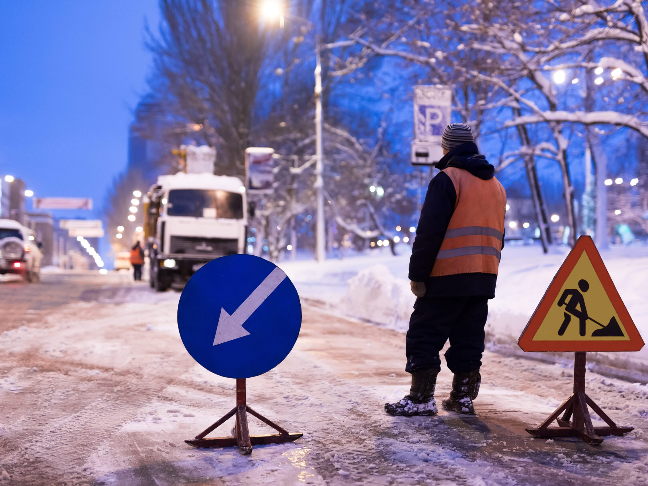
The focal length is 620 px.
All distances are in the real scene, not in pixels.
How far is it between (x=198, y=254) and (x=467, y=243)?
1369 cm

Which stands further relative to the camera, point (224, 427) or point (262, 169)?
point (262, 169)

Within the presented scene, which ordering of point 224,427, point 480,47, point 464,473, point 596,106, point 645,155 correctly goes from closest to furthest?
point 464,473 < point 224,427 < point 480,47 < point 596,106 < point 645,155

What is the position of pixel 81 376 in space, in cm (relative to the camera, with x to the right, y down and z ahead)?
(-219, 120, 566)

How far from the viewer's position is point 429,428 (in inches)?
155

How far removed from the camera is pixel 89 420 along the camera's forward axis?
409cm

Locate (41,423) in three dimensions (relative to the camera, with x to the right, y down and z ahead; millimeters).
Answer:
(-1812, 1155, 4020)

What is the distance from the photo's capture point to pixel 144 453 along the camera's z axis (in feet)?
11.1

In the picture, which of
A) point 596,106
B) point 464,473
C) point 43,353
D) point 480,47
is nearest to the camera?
point 464,473

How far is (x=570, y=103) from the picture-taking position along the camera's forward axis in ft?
79.6

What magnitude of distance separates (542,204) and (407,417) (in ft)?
65.2

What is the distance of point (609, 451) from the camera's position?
3.51m

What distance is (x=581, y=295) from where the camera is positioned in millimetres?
3902

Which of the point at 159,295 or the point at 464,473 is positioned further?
the point at 159,295

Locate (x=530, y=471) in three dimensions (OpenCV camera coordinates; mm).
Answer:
(1036, 1147, 3108)

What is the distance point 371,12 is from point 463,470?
18337mm

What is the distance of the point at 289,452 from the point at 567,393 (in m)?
2.75

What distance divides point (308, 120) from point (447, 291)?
32207 millimetres

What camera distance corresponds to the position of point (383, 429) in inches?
153

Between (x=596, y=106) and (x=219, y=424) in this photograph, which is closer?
(x=219, y=424)

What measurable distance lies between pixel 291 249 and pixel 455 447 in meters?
53.2

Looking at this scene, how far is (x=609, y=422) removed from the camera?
3845 millimetres

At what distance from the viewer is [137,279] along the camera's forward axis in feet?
87.2
